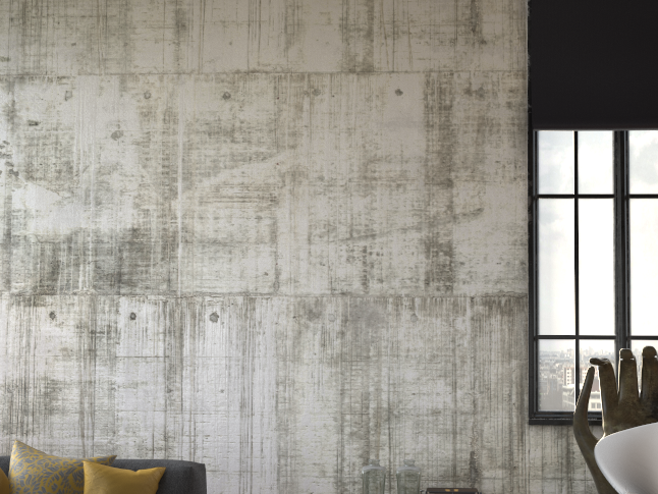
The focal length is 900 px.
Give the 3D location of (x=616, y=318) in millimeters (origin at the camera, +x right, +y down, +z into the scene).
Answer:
(2081, 511, 6409)

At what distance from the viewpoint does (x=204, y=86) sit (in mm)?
6909

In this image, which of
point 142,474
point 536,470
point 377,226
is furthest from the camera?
point 377,226

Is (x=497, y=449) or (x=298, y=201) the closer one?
(x=497, y=449)

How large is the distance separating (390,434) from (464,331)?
911mm

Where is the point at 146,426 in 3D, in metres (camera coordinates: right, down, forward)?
(-1.33, 1.30, 6.55)

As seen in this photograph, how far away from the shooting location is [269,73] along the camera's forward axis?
6873 millimetres

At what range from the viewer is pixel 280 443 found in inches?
253

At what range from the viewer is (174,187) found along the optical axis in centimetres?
681

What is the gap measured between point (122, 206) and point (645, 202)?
3.84m

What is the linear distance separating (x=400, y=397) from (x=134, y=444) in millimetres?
1958

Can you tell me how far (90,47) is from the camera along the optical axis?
705 centimetres

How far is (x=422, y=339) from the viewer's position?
21.1 feet

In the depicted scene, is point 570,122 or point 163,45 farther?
point 163,45

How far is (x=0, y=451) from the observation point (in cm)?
663

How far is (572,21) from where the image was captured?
6679 mm

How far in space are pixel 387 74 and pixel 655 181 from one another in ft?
6.94

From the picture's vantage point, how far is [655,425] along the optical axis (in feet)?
16.9

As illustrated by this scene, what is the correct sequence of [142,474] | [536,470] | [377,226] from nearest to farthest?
[142,474]
[536,470]
[377,226]

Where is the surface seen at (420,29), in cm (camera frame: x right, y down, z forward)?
(68, -160, 680)

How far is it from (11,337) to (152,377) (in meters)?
1.09

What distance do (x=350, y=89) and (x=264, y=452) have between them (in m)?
2.73

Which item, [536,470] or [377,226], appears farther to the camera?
[377,226]
